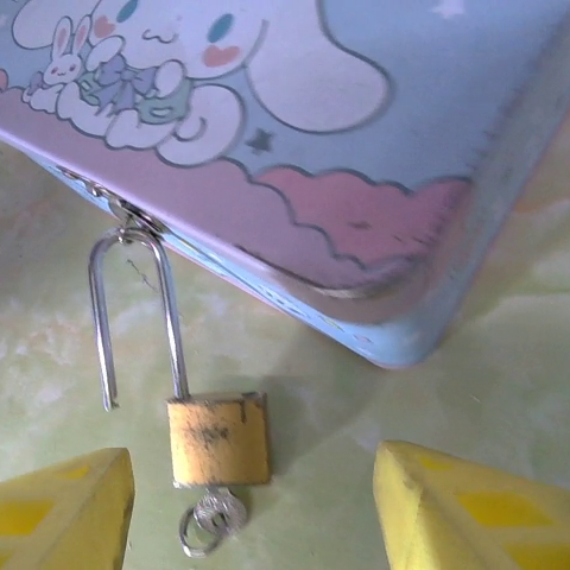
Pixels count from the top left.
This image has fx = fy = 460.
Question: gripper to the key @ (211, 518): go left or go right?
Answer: left

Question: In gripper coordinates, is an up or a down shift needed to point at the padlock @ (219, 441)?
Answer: down

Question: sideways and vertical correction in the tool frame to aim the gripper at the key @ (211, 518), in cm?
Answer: left 1.2 centimetres, then down 5.4 centimetres

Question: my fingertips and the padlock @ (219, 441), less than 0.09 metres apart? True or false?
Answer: true

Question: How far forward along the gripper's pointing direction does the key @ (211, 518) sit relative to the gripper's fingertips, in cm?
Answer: 3.1 centimetres

